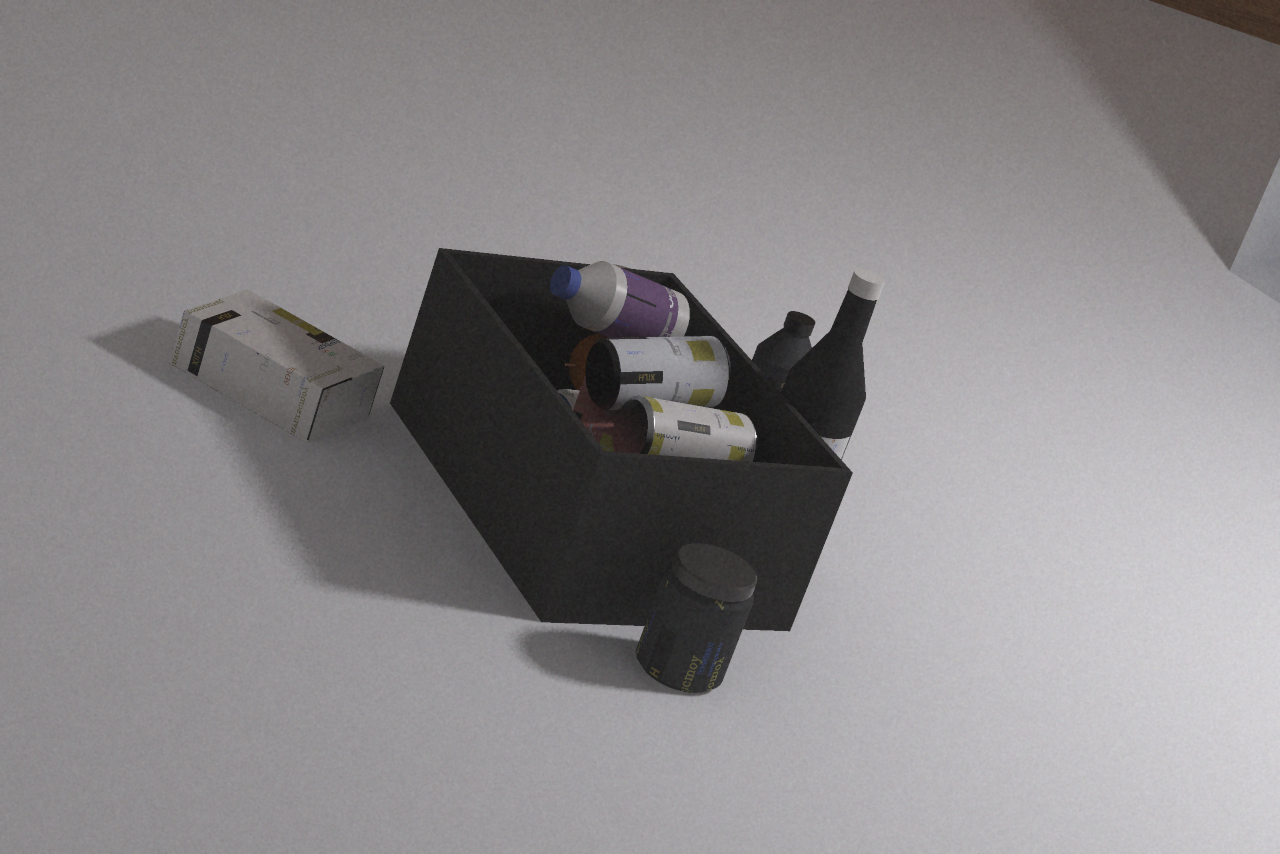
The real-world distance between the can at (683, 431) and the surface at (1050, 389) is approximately 0.90 m.
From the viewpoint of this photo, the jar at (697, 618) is 2.46 m away.
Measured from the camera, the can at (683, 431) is 2.62 m away.
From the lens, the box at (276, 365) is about 2.68 m away.
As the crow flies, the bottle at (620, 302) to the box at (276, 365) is 0.33 m.
